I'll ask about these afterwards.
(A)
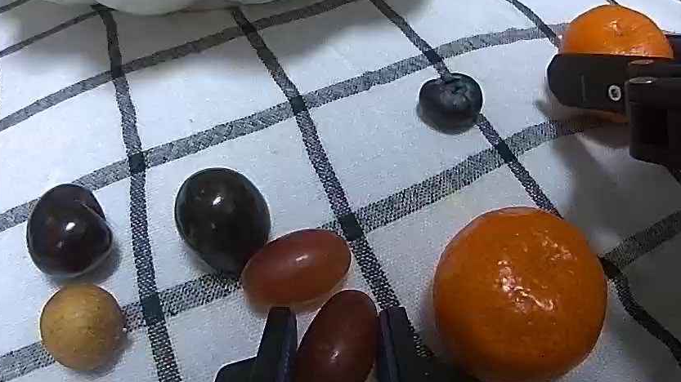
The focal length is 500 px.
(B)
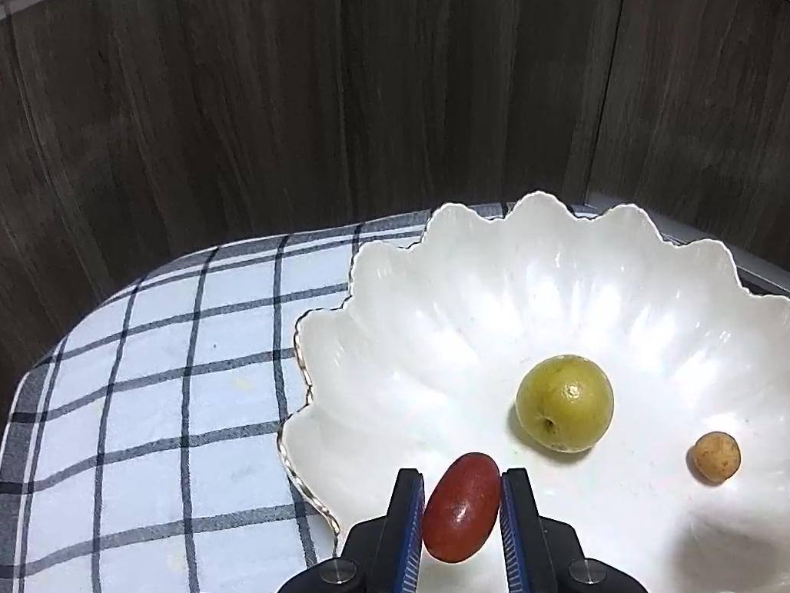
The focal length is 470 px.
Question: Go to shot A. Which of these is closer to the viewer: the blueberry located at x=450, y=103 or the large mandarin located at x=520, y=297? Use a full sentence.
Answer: Of the blueberry located at x=450, y=103 and the large mandarin located at x=520, y=297, the camera is closer to the large mandarin.

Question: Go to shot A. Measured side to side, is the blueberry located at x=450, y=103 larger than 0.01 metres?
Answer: Yep.

